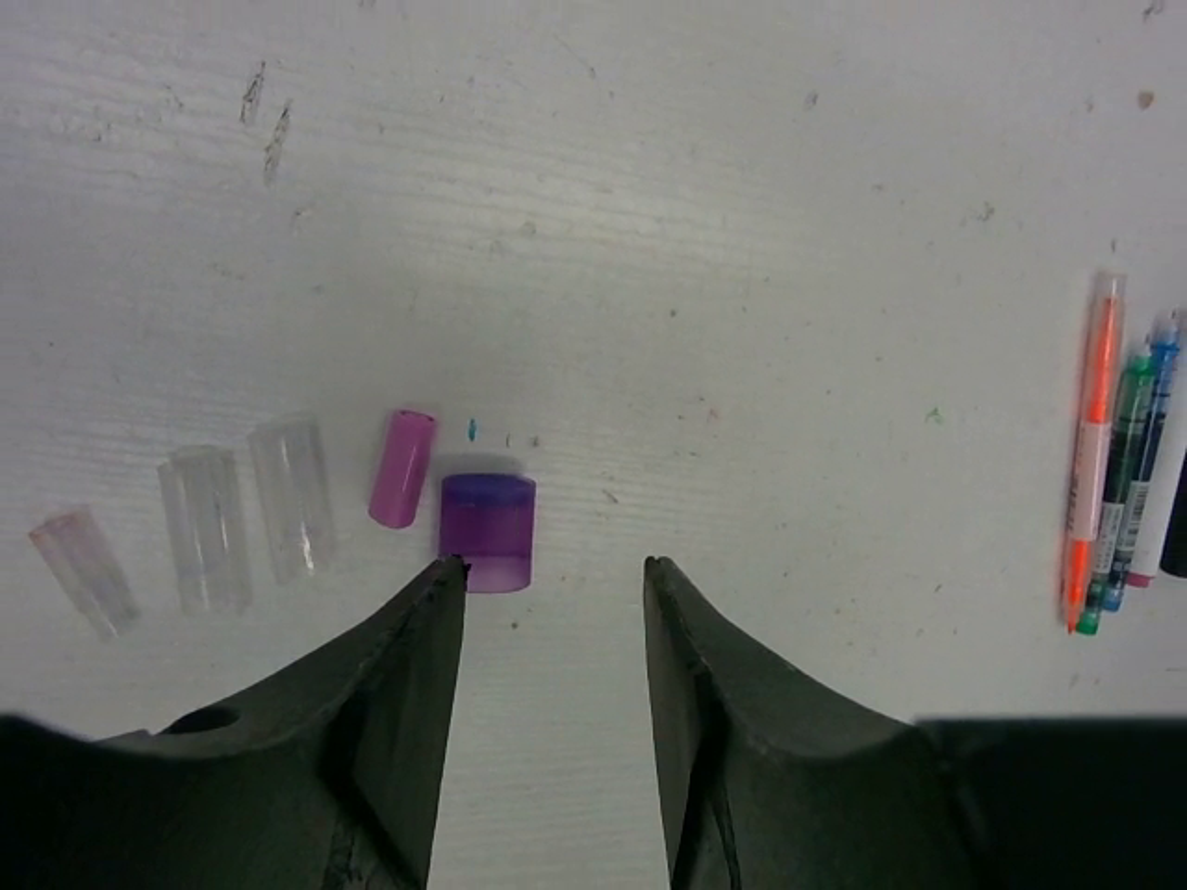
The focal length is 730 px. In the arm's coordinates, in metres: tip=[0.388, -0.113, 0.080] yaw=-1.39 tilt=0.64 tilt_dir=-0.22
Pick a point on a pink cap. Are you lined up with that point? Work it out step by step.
Pink cap: pixel (401, 473)
Going straight down, the gripper lands at: (515, 487)
Error right in the image ≈ -0.030 m
Error up in the image ≈ 0.005 m
Image right, in the arm's axes = (cos(yaw), sin(yaw)) = (cos(-1.39), sin(-1.39)) = (0.180, -0.984)
Image up, in the arm's axes = (-sin(yaw), cos(yaw)) = (0.984, 0.180)
Move = error right × image right + error up × image up = -0.030 × (0.180, -0.984) + 0.005 × (0.984, 0.180) = (0.000, 0.030) m
Goal = tip + move = (0.388, -0.113) + (0.000, 0.030) = (0.388, -0.083) m
Distance to move = √(0.000² + 0.030²) = 0.030 m
Lined up (within 0.02 m)? 0.030 ≥ 0.02, so no
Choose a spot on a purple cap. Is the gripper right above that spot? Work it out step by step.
Purple cap: pixel (488, 508)
Going straight down, the gripper lands at: (515, 487)
Error right in the image ≈ -0.008 m
Error up in the image ≈ -0.006 m
Image right, in the arm's axes = (cos(yaw), sin(yaw)) = (cos(-1.39), sin(-1.39)) = (0.180, -0.984)
Image up, in the arm's axes = (-sin(yaw), cos(yaw)) = (0.984, 0.180)
Move = error right × image right + error up × image up = -0.008 × (0.180, -0.984) + (-0.006) × (0.984, 0.180) = (-0.007, 0.007) m
Goal = tip + move = (0.388, -0.113) + (-0.007, 0.007) = (0.381, -0.106) m
Distance to move = √((-0.007)² + 0.007²) = 0.010 m
Lined up (within 0.02 m)? 0.010 < 0.02, so yes
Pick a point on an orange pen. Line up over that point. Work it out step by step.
Orange pen: pixel (1102, 360)
Going straight down, the gripper lands at: (515, 487)
Error right in the image ≈ 0.216 m
Error up in the image ≈ 0.028 m
Image right, in the arm's axes = (cos(yaw), sin(yaw)) = (cos(-1.39), sin(-1.39)) = (0.180, -0.984)
Image up, in the arm's axes = (-sin(yaw), cos(yaw)) = (0.984, 0.180)
Move = error right × image right + error up × image up = 0.216 × (0.180, -0.984) + 0.028 × (0.984, 0.180) = (0.066, -0.208) m
Goal = tip + move = (0.388, -0.113) + (0.066, -0.208) = (0.454, -0.321) m
Distance to move = √(0.066² + (-0.208)²) = 0.218 m
Lined up to begin with (within 0.02 m)? 0.218 ≥ 0.02, so no
